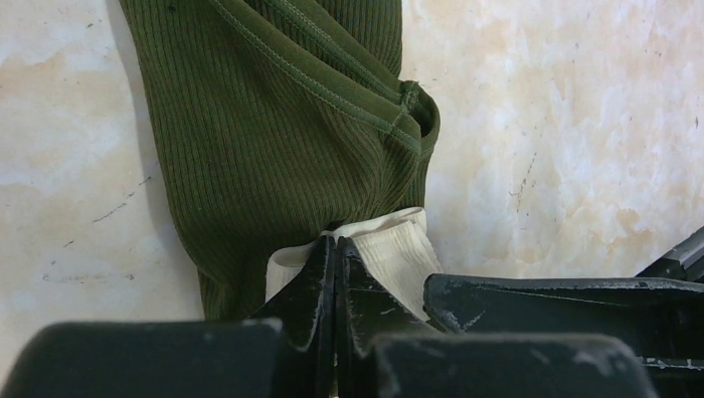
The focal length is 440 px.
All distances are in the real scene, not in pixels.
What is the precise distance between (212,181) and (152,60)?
3.8 centimetres

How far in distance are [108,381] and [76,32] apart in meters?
0.11

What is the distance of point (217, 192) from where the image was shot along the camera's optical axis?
13.1cm

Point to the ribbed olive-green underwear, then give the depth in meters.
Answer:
[274, 120], 0.135 meters

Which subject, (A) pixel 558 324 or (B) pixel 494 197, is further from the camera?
(B) pixel 494 197

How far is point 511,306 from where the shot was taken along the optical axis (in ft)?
0.46

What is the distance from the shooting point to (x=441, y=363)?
0.105ft

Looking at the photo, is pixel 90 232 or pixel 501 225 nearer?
pixel 90 232

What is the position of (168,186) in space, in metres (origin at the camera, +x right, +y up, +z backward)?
(-0.055, 0.004, -0.127)

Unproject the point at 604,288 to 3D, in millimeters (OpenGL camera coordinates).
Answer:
(77, -27, -136)

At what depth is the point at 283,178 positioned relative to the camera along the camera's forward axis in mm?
136

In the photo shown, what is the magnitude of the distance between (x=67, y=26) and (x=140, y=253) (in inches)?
2.58

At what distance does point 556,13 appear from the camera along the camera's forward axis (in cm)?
21.9

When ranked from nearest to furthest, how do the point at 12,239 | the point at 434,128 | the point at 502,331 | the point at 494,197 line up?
the point at 12,239, the point at 502,331, the point at 434,128, the point at 494,197

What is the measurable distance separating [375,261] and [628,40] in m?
0.22

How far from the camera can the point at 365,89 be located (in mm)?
137

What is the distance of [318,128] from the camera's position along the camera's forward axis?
0.14 metres

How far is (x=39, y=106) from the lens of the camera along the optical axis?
10.9cm
